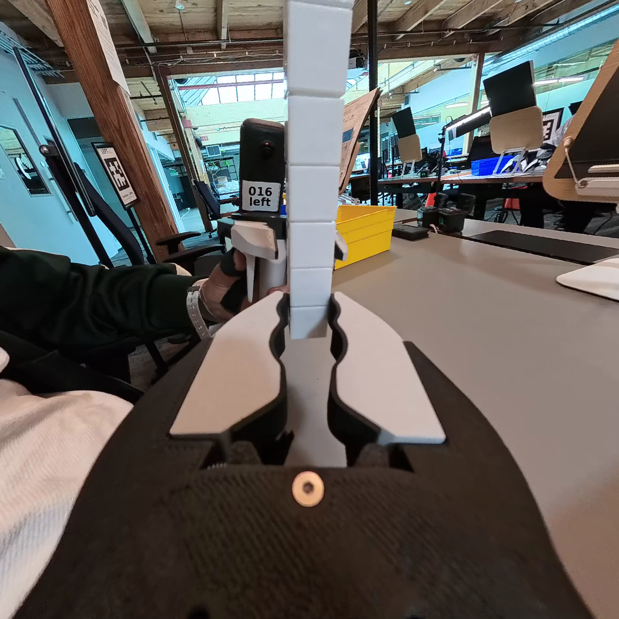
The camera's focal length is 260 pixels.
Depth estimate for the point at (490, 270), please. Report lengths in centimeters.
Roughly 47 cm
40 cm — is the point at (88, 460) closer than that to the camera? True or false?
True
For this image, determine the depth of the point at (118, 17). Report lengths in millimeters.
Roughly 3879 mm
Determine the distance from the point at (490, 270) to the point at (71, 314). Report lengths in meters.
Roughly 0.65 m
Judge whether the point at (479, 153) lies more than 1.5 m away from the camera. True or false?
True
